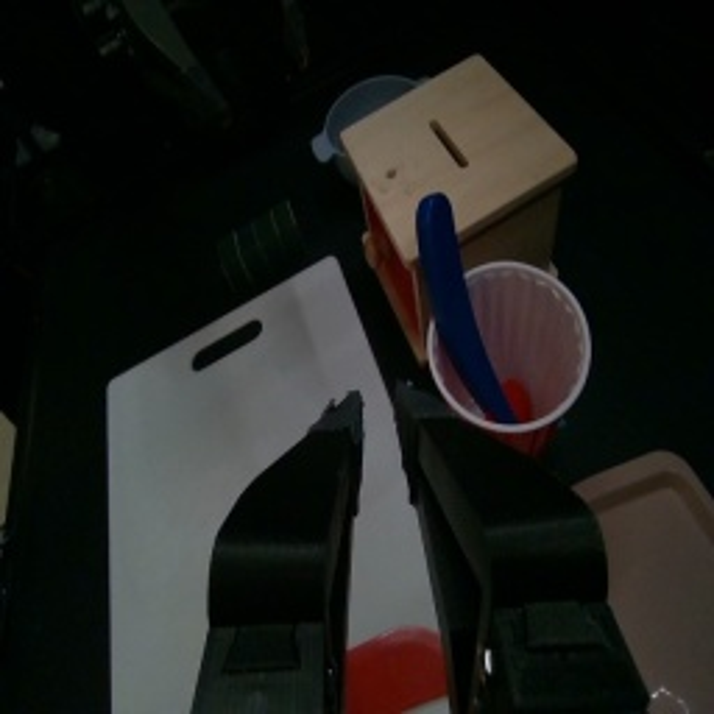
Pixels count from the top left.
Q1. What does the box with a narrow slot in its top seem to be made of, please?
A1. Mostly light-coloured wood

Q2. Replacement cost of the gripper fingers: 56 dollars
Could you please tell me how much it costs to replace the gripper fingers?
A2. Replacing the gripper fingers costs 56 dollars.

Q3. I want to know how far the blue utensil @ column 447, row 266 is from the camera.
A3. Looks like 0.259m.

Q4. Depth comparison between the spot at column 656, row 260 and the spot at column 651, row 389: which is farther?
A4. The spot at column 656, row 260 is more distant.

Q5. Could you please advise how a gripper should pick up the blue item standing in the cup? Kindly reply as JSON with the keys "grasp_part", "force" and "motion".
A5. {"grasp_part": "the upper end sticking out above the rim", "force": "gentle but firm", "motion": "lift along its length until it clears the cup, without tipping the cup"}

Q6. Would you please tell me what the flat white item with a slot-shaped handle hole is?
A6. A cutting board

Q7. Give the range difference of the spot at column 679, row 319 relative to the spot at column 165, row 681.
A7. Approximately 0.049m.

